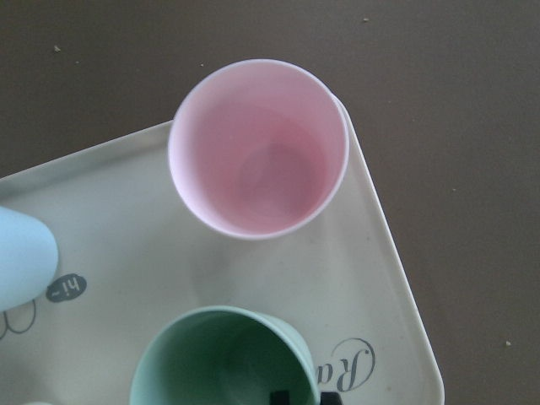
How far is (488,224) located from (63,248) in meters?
0.27

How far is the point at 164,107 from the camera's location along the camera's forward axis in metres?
0.26

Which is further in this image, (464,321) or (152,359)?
(464,321)

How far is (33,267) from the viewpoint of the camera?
228 millimetres

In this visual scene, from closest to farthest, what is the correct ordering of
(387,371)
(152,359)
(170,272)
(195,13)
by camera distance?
1. (152,359)
2. (387,371)
3. (170,272)
4. (195,13)

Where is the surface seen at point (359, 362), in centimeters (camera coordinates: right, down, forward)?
(5.1, 9.3, 22.6)

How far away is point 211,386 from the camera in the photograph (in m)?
0.21

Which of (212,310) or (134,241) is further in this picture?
(134,241)

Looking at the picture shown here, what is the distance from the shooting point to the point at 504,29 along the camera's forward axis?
0.798ft

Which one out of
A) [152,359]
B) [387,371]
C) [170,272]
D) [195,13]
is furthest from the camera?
[195,13]

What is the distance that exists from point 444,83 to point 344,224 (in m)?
0.11

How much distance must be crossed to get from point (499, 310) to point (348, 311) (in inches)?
3.36

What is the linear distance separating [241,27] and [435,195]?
0.17 m

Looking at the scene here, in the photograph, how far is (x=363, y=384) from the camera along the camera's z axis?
22.4 cm

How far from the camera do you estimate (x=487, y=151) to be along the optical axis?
0.23 metres

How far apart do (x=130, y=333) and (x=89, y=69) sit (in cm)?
17.9

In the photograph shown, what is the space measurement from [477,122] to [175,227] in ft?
0.65

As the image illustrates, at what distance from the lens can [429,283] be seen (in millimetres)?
228

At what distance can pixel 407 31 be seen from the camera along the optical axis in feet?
0.82

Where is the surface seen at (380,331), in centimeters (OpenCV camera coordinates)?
(6.4, 7.5, 22.7)

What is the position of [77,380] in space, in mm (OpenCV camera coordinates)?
(-120, 112, 241)

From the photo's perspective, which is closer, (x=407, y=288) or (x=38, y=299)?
(x=407, y=288)

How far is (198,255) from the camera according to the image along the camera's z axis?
24.3 centimetres
